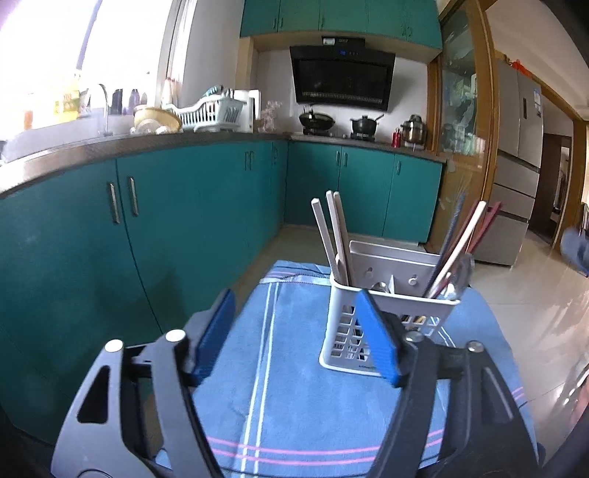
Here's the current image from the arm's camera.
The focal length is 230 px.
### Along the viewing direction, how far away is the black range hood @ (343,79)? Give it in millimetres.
The camera is 1645 mm from the black range hood @ (343,79).

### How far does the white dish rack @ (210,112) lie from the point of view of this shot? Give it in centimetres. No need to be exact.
It's 86 cm away.

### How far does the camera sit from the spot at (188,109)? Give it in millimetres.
The spot at (188,109) sits about 856 mm away.

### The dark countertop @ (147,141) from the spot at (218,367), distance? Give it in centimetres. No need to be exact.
My estimate is 51 cm.

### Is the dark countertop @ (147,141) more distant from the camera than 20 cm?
yes

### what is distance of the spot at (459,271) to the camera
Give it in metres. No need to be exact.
0.20 m.

